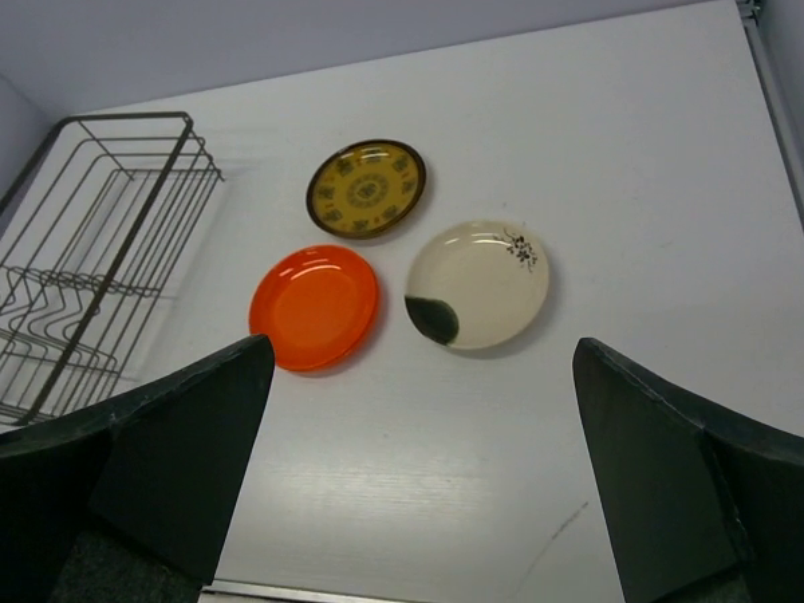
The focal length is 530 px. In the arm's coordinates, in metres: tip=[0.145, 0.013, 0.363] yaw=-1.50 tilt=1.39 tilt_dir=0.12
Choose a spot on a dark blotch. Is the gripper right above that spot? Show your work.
Dark blotch: pixel (436, 319)
Spot straight below the gripper: (551, 499)
Error right in the image ≈ -0.101 m
Error up in the image ≈ 0.175 m
Image right, in the arm's axes = (cos(yaw), sin(yaw)) = (cos(-1.50), sin(-1.50)) = (0.071, -0.997)
Image up, in the arm's axes = (-sin(yaw), cos(yaw)) = (0.997, 0.071)
Move = error right · image right + error up · image up = -0.101 · (0.071, -0.997) + 0.175 · (0.997, 0.071) = (0.167, 0.113) m
Goal = tip + move = (0.145, 0.013) + (0.167, 0.113) = (0.312, 0.126) m
Length of the move = √(0.167² + 0.113²) = 0.202 m
Lined up (within 0.02 m)? 0.202 ≥ 0.02, so no
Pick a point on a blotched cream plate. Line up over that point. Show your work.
Blotched cream plate: pixel (477, 282)
Spot straight below the gripper: (551, 499)
Error right in the image ≈ -0.058 m
Error up in the image ≈ 0.219 m
Image right, in the arm's axes = (cos(yaw), sin(yaw)) = (cos(-1.50), sin(-1.50)) = (0.071, -0.997)
Image up, in the arm's axes = (-sin(yaw), cos(yaw)) = (0.997, 0.071)
Move = error right · image right + error up · image up = -0.058 · (0.071, -0.997) + 0.219 · (0.997, 0.071) = (0.214, 0.073) m
Goal = tip + move = (0.145, 0.013) + (0.214, 0.073) = (0.359, 0.086) m
Length of the move = √(0.214² + 0.073²) = 0.226 m
Lined up to begin with (within 0.02 m)? 0.226 ≥ 0.02, so no
